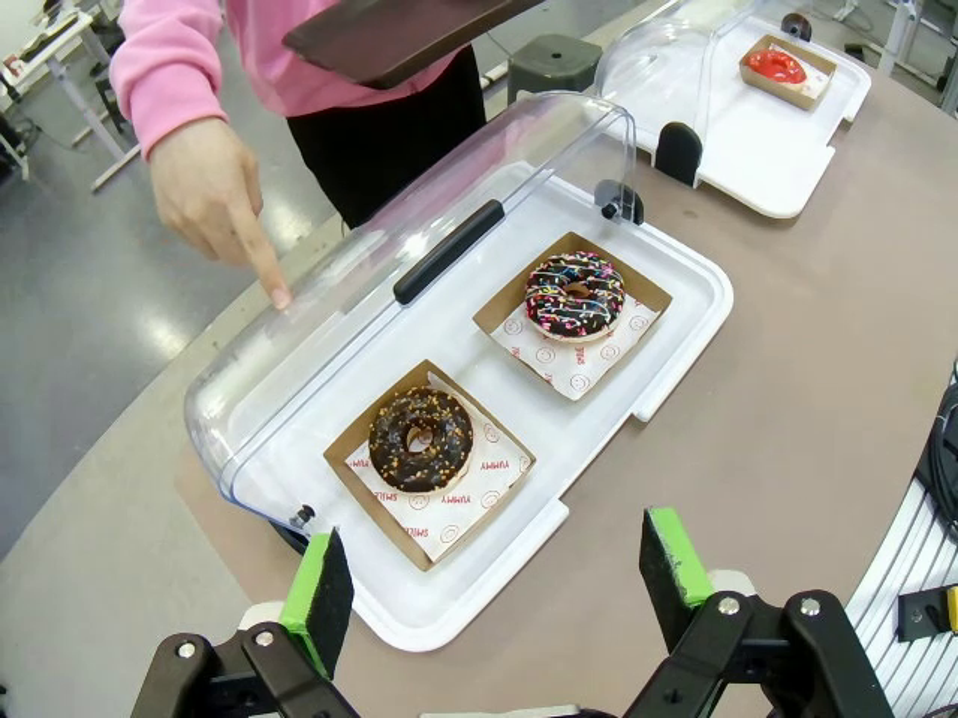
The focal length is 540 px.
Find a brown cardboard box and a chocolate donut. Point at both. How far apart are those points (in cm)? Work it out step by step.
Brown cardboard box: at (351, 440), depth ~ 47.6 cm
Chocolate donut: at (424, 410), depth ~ 46.3 cm
Offset in the image plane ~ 7.4 cm
Depth offset = 47.6 - 46.3 = 1.3 cm
Straight-line distance = sqrt(offset in the image plane**2 + depth offset**2) = sqrt(7.4**2 + 1.3**2) = 7.5 cm
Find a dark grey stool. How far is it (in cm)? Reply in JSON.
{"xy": [554, 60], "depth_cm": 153.7}
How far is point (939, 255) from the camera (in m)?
0.49
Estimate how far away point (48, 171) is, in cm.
261.0
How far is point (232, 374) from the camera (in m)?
0.34
